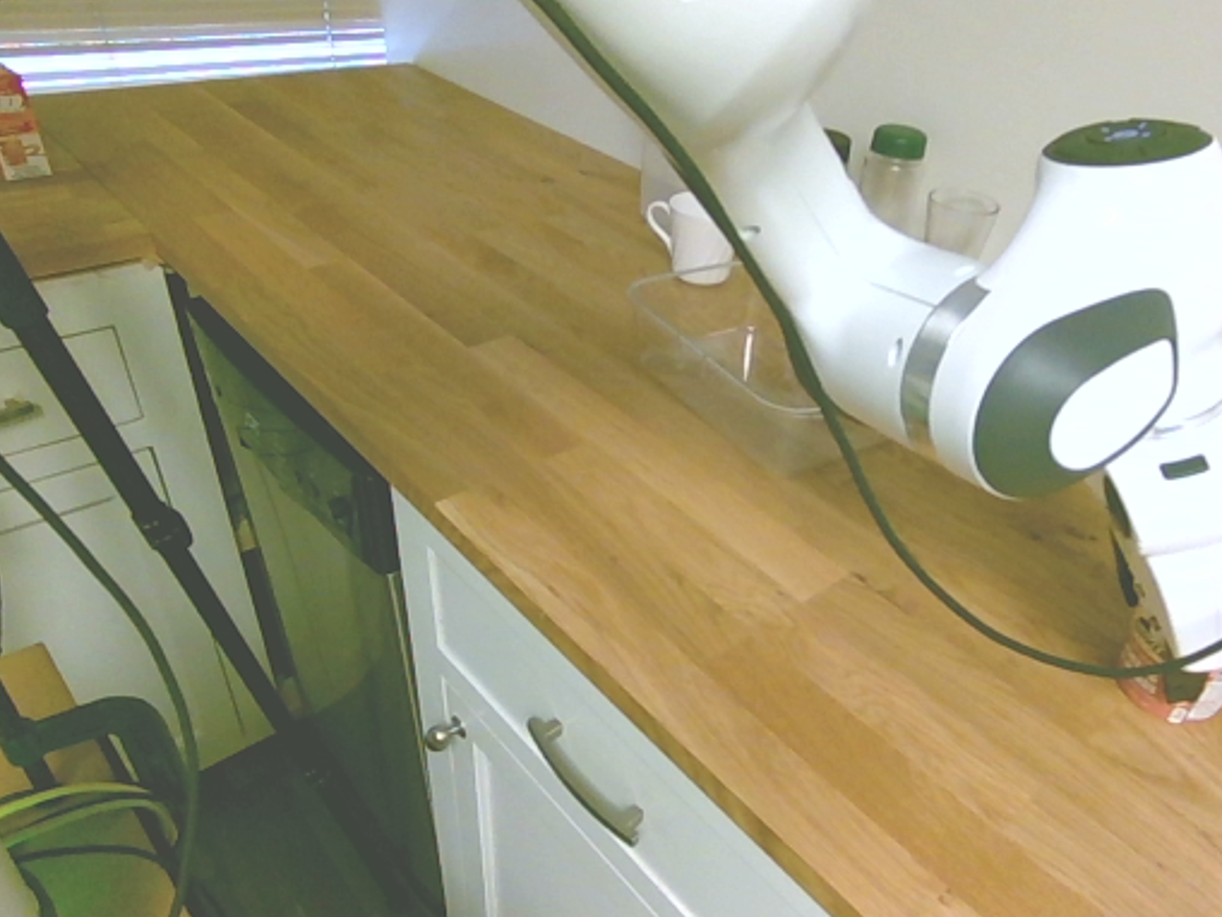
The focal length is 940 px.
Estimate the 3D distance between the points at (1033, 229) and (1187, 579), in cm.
18.2
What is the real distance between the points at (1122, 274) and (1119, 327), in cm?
2.6
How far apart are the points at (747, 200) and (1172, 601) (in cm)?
27.4
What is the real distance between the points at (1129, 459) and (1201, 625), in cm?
8.6
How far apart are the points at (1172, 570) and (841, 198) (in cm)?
23.5
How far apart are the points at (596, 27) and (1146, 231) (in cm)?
24.4
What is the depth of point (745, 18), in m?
0.26
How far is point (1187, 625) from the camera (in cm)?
45.3
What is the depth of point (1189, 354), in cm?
42.3
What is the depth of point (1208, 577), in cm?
44.2
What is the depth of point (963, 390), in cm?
38.8
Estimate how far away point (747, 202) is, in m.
0.41
